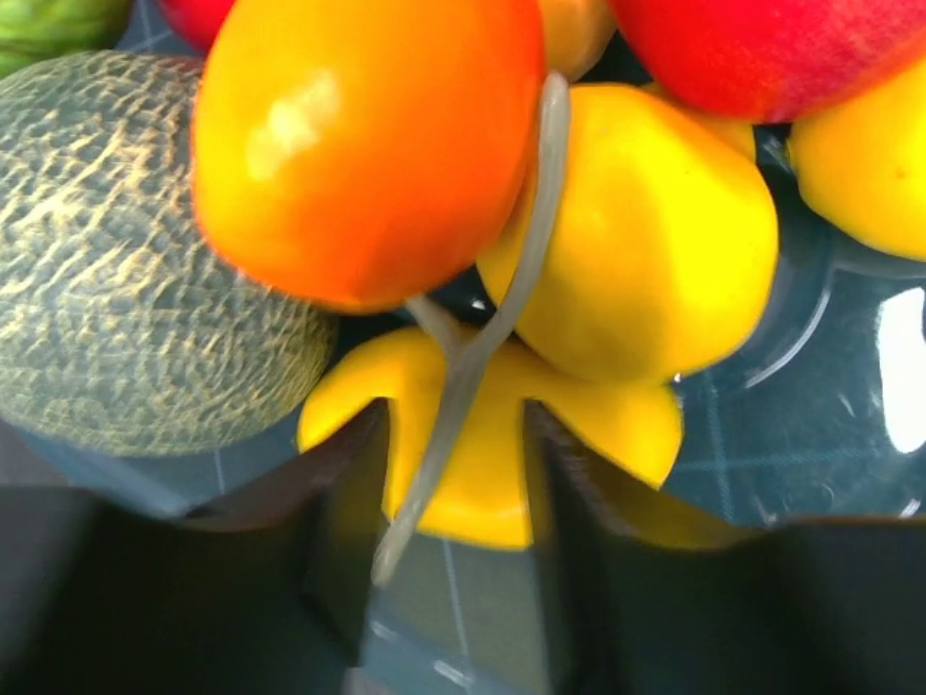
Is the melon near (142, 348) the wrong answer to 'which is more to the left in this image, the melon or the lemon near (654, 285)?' no
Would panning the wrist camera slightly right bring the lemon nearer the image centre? yes
